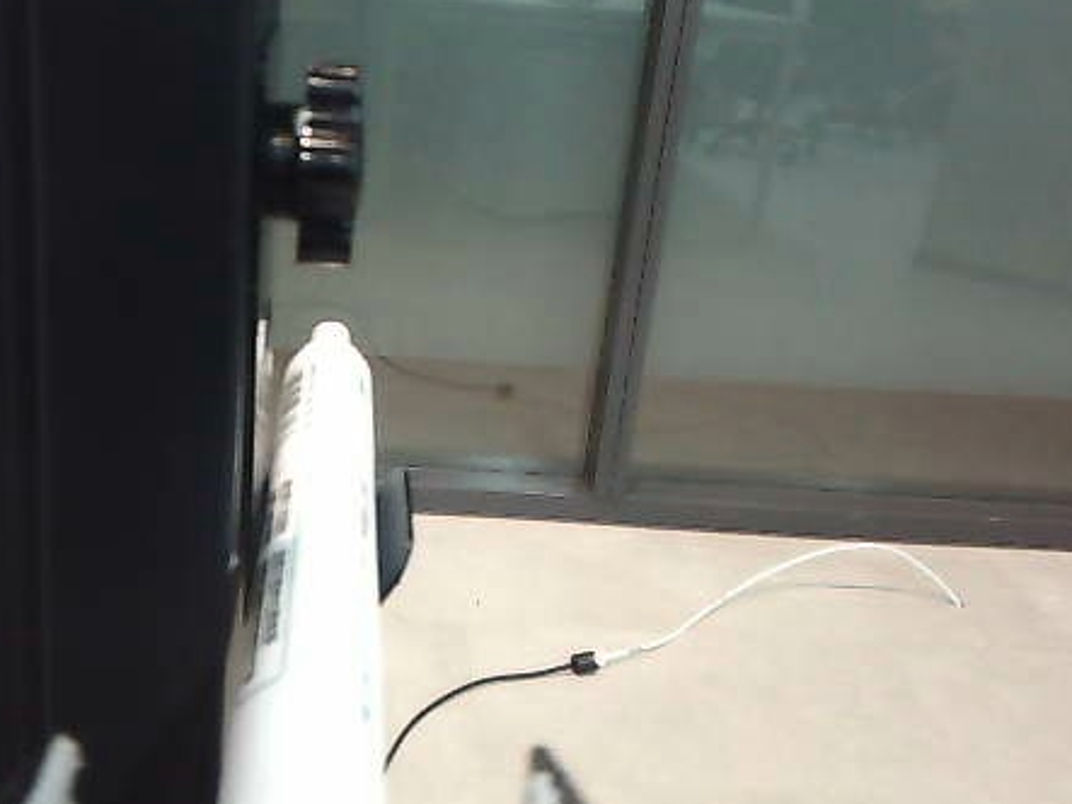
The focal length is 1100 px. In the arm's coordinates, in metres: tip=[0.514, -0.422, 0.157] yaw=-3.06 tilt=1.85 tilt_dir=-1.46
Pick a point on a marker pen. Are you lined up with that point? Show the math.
Marker pen: pixel (303, 628)
Going straight down, the gripper lands at: (299, 771)
Error right in the picture ≈ -0.001 m
Error up in the picture ≈ 0.019 m
Picture right, in the arm's axes = (cos(yaw), sin(yaw)) = (cos(-3.06), sin(-3.06)) = (-0.997, -0.082)
Picture up, in the arm's axes = (-sin(yaw), cos(yaw)) = (0.082, -0.997)
Move = error right * picture right + error up * picture up = -0.001 * (-0.997, -0.082) + 0.019 * (0.082, -0.997) = (0.003, -0.019) m
Goal = tip + move = (0.514, -0.422) + (0.003, -0.019) = (0.517, -0.441) m
Distance to move = sqrt(0.003^2 + (-0.019)^2) = 0.019 m
Lined up (within 0.02 m)? 0.019 < 0.02, so yes
